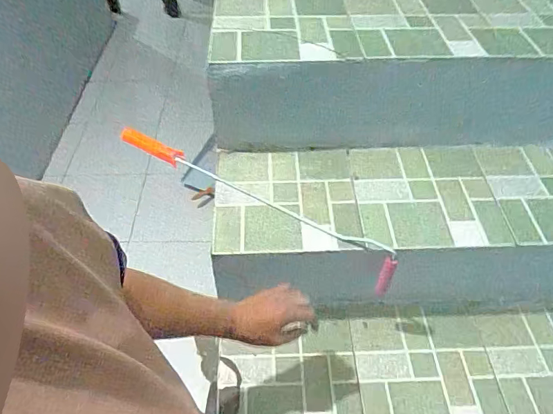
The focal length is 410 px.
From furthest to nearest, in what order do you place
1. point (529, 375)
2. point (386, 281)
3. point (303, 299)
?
point (529, 375), point (386, 281), point (303, 299)

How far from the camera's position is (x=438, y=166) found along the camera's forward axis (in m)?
0.801

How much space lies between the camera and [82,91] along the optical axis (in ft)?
2.725

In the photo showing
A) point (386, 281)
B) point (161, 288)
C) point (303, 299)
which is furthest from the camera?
point (386, 281)

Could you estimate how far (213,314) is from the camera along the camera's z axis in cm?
54.7

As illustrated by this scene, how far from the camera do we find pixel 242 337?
1.860 ft

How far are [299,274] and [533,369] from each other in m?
0.479

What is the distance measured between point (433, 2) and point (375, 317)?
0.698m

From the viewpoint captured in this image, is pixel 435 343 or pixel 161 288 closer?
pixel 161 288

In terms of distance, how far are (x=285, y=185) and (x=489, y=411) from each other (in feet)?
1.737

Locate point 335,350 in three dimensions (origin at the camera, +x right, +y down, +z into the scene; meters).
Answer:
(0.112, 0.272, 0.771)

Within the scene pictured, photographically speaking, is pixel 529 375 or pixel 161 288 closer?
pixel 161 288

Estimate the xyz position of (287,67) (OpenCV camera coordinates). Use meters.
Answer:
(0.018, -0.228, 0.666)

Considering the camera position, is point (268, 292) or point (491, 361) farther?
point (491, 361)

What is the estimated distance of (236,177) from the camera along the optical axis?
29.75 inches

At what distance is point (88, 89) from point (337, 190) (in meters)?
0.569

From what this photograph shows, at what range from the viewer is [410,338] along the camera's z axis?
79.2cm

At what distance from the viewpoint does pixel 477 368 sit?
75.0 cm

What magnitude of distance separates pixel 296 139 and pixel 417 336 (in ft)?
1.501

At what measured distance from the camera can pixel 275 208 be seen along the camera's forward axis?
2.363 feet

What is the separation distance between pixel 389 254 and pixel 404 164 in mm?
218

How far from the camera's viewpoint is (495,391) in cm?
72.4

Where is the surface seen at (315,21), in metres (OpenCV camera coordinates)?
(0.070, -0.332, 0.723)
